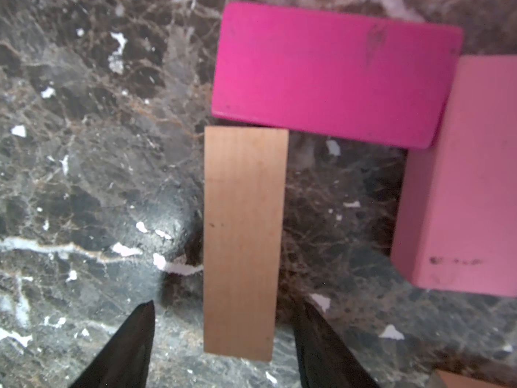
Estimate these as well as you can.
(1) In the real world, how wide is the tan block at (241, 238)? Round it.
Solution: It's about 1 inch across.
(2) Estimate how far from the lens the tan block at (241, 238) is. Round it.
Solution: The depth is 3 inches.
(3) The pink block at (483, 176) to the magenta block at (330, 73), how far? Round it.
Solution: Looks like 2 inches.
